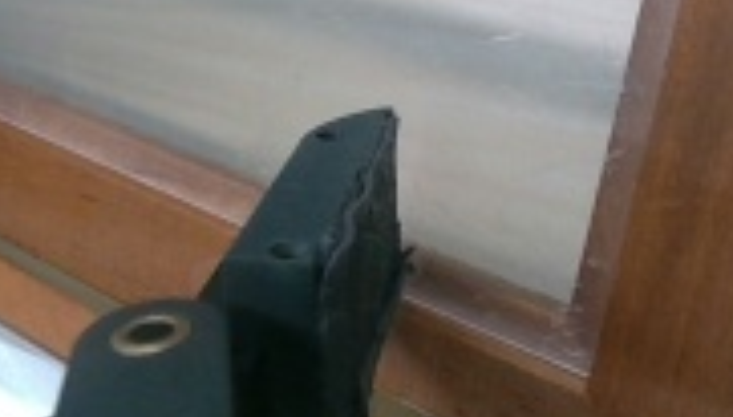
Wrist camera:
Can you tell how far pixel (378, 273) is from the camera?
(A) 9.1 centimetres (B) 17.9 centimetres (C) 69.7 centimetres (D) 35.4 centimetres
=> (A) 9.1 centimetres
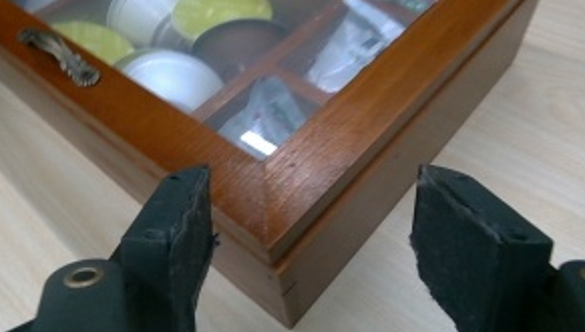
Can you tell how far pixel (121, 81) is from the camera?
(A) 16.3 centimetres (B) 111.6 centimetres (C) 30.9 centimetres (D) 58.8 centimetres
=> (A) 16.3 centimetres
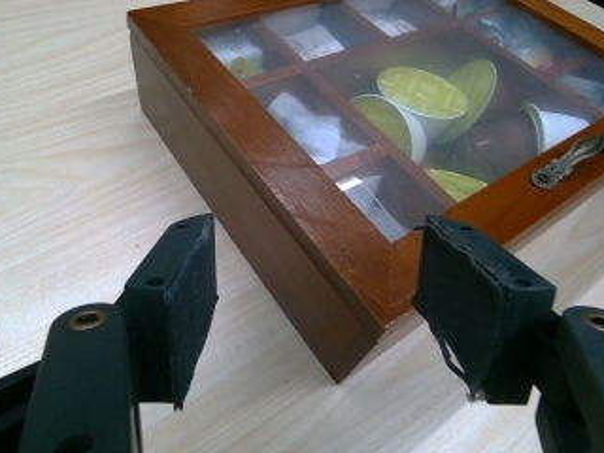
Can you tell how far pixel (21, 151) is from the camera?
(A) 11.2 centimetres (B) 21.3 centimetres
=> (B) 21.3 centimetres
